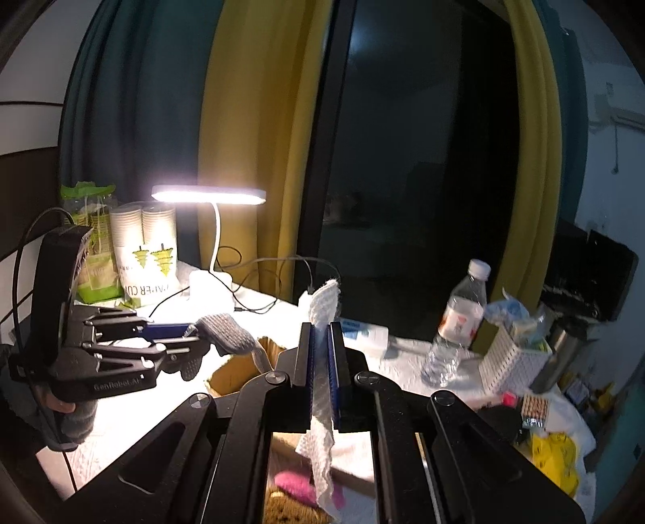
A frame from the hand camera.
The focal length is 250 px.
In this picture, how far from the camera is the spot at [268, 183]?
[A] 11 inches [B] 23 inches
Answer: B
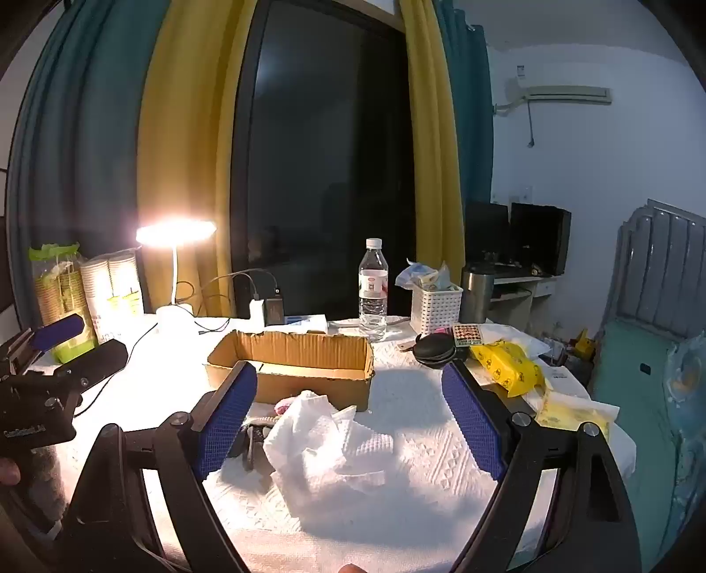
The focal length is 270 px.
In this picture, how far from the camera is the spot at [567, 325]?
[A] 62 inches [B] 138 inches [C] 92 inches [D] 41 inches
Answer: A
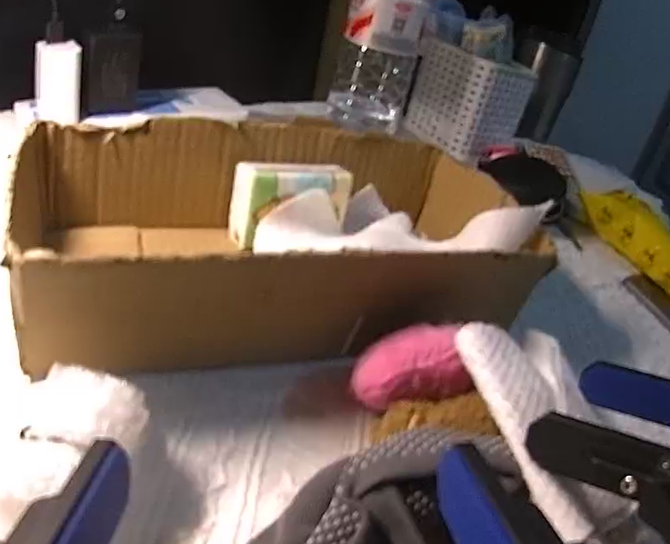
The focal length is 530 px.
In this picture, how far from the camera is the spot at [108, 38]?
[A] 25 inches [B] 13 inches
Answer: B
